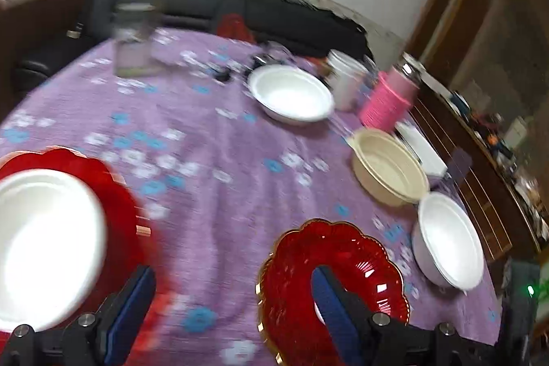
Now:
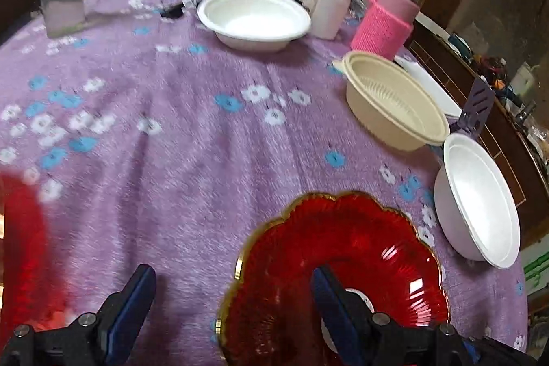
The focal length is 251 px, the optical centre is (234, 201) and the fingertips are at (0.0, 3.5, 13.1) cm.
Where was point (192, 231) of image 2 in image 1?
[255, 249]
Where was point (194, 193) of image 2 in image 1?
[255, 225]
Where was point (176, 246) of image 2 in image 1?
[245, 257]
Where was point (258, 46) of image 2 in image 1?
[294, 122]
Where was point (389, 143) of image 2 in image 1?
[381, 200]
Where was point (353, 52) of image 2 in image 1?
[362, 129]
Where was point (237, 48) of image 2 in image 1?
[277, 119]
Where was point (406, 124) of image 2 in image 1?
[392, 187]
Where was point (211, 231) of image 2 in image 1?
[267, 250]
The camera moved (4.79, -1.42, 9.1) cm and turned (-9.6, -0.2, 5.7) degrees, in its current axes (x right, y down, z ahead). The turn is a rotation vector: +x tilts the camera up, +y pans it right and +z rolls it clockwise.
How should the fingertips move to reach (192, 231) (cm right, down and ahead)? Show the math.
Same point in image 1: (255, 249)
Lens distortion: small
Corrected for the turn = (255, 249) rotated by (9.6, 0.2, -5.7) degrees = (258, 204)
Parallax in x = 258 - 192 = 66 px
Pixels from centre = 258 - 234 = 24 px
Depth = (focal length * move right - pixels from centre * move ahead) / parallax = (251 * 4.79 - 24 * 9.1) / 66 = (1202.29 - 218.4) / 66 = 983.89 / 66 = 14.9 cm
Right of the camera = (x - centre x) * depth / focal length = (192 - 234) * 14.9 / 251 = -2.5 cm
Down from the camera = (y - centre y) * depth / focal length = (231 - 201) * 14.9 / 251 = 1.8 cm
From the fingertips = (right, down, depth) - fingertips = (-2.5, 1.8, 14.9) - (0.0, 3.5, 13.1) = (-2.5, -1.7, 1.8) cm
Between the fingers? no
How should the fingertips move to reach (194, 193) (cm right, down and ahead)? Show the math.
Same point in image 1: (255, 225)
Lens distortion: small
Corrected for the turn = (255, 225) rotated by (9.6, 0.2, -5.7) degrees = (256, 181)
Parallax in x = 256 - 194 = 62 px
Pixels from centre = 256 - 234 = 22 px
Depth = (focal length * move right - pixels from centre * move ahead) / parallax = (251 * 4.79 - 22 * 9.1) / 62 = (1202.29 - 200.2) / 62 = 1002.09 / 62 = 16.2 cm
Right of the camera = (x - centre x) * depth / focal length = (194 - 234) * 16.2 / 251 = -2.6 cm
Down from the camera = (y - centre y) * depth / focal length = (193 - 201) * 16.2 / 251 = -0.5 cm
From the fingertips = (right, down, depth) - fingertips = (-2.6, -0.5, 16.2) - (0.0, 3.5, 13.1) = (-2.6, -4.0, 3.1) cm
Between the fingers? no
